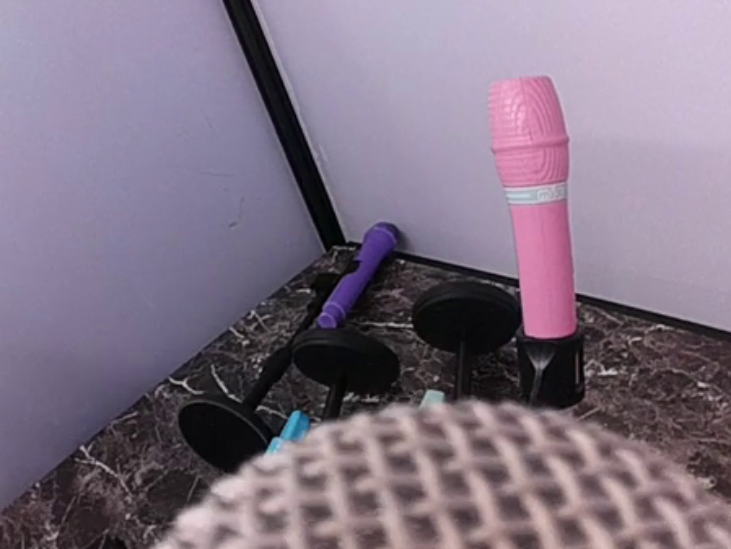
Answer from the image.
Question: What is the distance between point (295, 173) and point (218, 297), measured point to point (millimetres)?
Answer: Estimated: 239 millimetres.

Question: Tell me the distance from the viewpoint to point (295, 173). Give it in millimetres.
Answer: I'd estimate 909 millimetres.

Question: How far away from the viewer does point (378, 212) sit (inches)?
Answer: Estimated at 33.8 inches.

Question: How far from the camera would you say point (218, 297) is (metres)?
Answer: Point (218, 297) sits about 0.850 metres away.

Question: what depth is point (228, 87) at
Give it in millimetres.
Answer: Close to 796 millimetres.

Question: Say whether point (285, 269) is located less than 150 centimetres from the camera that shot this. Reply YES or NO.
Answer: YES

